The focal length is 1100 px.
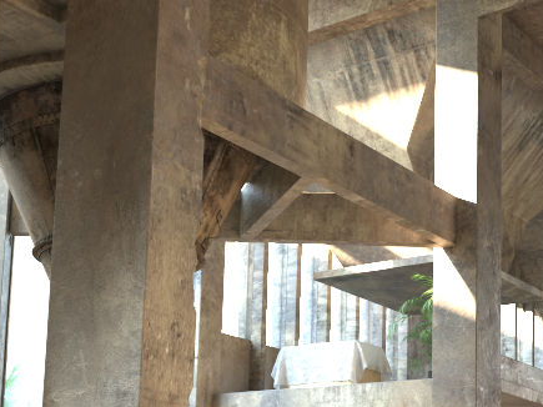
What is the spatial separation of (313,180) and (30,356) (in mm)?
47092

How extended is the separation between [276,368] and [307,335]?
4097 centimetres

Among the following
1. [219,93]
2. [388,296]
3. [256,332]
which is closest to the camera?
[219,93]

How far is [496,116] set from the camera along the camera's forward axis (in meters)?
15.6

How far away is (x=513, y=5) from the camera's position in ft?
50.1

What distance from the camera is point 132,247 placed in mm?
8535

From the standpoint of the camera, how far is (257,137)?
11426mm

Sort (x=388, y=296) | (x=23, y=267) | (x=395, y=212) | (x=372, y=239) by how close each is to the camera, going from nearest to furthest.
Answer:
1. (x=395, y=212)
2. (x=372, y=239)
3. (x=388, y=296)
4. (x=23, y=267)

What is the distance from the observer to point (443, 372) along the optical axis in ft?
47.0

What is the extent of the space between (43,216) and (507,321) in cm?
1670

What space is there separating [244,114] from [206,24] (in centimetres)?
189

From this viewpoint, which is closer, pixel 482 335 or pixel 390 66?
pixel 482 335

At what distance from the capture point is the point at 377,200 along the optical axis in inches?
521

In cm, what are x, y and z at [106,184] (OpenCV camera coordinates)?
(-133, -16, 890)

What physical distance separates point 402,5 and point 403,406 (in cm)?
569

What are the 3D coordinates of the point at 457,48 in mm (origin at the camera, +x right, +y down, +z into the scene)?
(2453, -2020, 15602)

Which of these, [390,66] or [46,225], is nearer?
[46,225]

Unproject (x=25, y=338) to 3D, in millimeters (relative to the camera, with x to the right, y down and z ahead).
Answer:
(-12774, 6929, 56053)

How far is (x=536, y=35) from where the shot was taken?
17.4 meters

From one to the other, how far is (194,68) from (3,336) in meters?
6.39

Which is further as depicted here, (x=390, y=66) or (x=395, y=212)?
(x=390, y=66)

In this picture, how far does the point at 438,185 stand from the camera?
49.8 feet

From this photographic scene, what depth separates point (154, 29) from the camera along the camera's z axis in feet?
29.6
